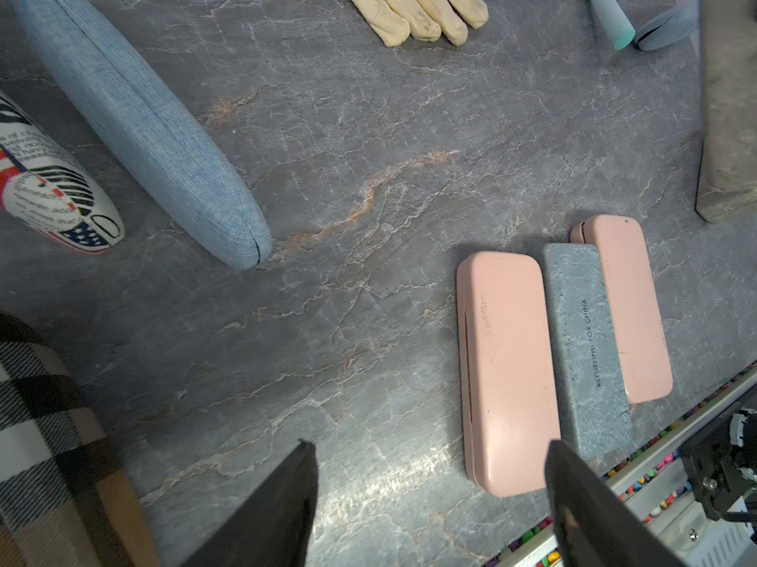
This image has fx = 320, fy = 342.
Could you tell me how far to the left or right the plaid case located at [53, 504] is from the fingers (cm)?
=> left 14 cm
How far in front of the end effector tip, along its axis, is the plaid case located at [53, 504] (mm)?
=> 8 mm
